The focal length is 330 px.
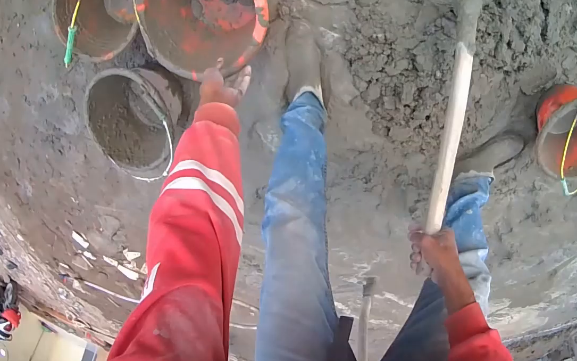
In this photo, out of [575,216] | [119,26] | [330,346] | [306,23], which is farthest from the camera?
[575,216]

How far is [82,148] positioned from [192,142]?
1158 millimetres

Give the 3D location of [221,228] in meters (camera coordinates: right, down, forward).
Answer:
(-0.073, 0.051, 0.348)

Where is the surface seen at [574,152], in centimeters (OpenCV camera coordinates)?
(87.9, -8.2, 72.5)

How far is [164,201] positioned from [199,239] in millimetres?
76

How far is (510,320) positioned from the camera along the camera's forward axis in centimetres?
166.3

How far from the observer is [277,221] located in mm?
543

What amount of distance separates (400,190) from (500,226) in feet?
1.63

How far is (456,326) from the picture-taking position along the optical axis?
41.9 centimetres

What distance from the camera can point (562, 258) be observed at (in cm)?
119.6

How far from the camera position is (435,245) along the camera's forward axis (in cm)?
50.6

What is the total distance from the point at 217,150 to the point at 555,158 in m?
0.92

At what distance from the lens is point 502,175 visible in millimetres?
895

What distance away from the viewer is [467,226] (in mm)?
711

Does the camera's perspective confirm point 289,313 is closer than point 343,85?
Yes

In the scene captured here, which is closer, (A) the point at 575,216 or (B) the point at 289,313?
(B) the point at 289,313

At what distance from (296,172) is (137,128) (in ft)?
2.01

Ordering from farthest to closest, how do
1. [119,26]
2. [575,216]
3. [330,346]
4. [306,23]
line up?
[575,216] > [119,26] > [306,23] > [330,346]

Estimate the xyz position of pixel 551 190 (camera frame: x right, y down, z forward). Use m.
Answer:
(1.012, 0.048, 0.969)

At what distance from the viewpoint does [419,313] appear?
1.811 ft

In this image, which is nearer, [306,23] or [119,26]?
[306,23]

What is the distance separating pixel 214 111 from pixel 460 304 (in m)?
0.49

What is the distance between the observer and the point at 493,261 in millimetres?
1286
